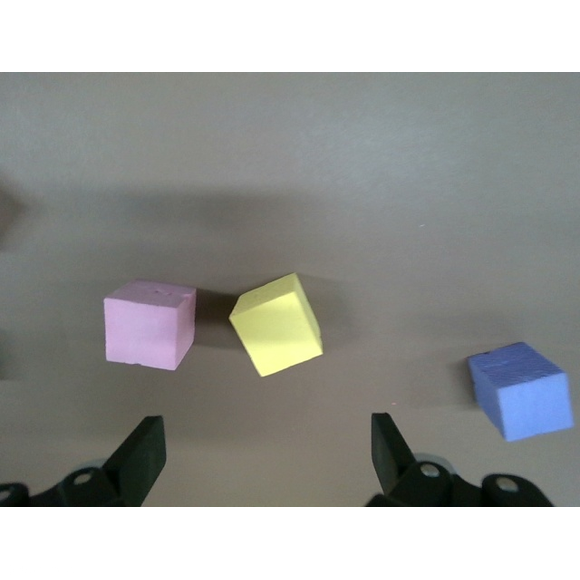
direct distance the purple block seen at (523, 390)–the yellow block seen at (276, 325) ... 22.1 centimetres.
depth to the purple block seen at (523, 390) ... 30.1 centimetres.
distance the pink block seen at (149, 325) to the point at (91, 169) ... 15.0 centimetres.
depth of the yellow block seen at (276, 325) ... 29.2 centimetres.
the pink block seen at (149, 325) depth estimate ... 29.4 centimetres.
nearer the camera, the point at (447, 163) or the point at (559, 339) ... The point at (447, 163).
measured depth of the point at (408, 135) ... 29.4 centimetres.
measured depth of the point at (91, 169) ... 31.0 centimetres.
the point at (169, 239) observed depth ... 32.8 centimetres.
